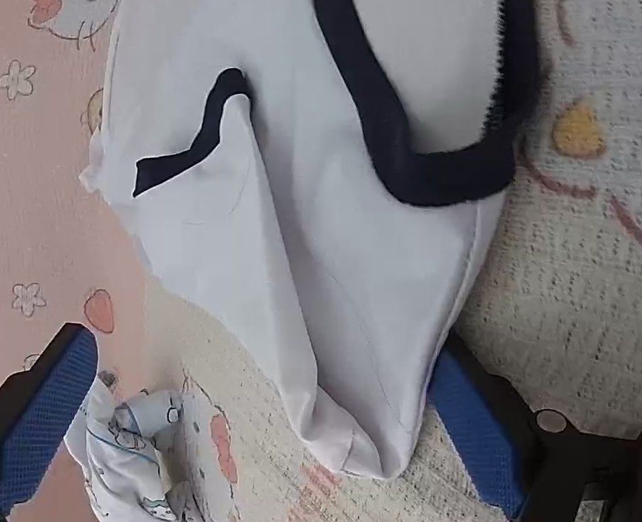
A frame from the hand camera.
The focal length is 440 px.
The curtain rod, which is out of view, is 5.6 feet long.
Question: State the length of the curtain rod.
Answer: 5.6 feet

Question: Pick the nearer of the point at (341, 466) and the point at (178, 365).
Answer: In the depth comparison of the point at (341, 466) and the point at (178, 365), the closer one is the point at (341, 466).

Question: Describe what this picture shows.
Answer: A white garment with dark navy trim lies on patterned fabric between two blue-padded gripper fingers, with a small crumpled printed cloth at the lower left.

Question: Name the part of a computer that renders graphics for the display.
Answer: The GPU (graphics processing unit)

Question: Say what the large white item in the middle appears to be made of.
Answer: It appears to be made of soft, thin fabric.

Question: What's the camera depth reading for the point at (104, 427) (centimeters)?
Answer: The camera is separated from the point at (104, 427) by 28.0 centimeters.

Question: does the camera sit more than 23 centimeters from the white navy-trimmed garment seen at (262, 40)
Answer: no

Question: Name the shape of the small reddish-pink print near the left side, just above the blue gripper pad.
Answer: A strawberry or heart shape

